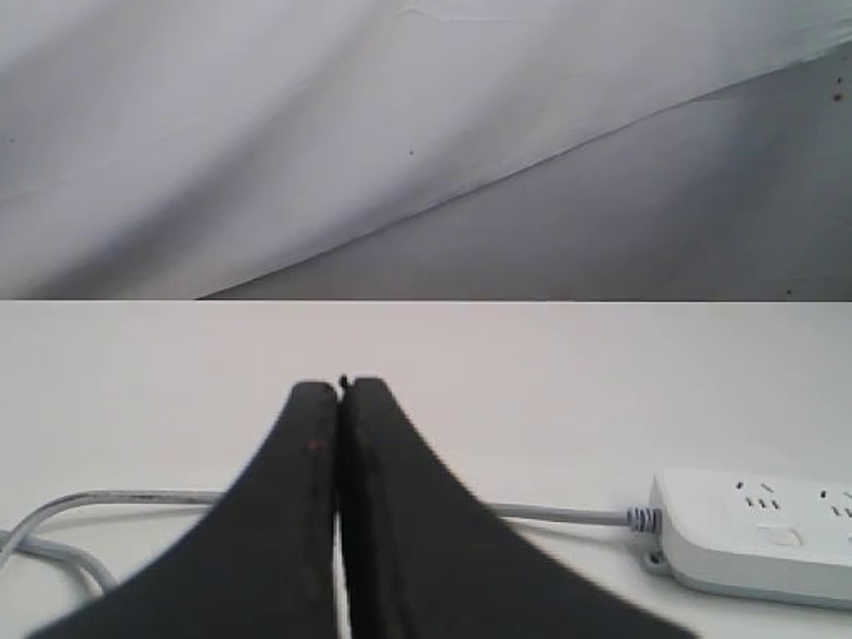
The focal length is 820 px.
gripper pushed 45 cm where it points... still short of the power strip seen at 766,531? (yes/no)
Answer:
No
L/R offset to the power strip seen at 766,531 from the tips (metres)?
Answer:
right 0.21
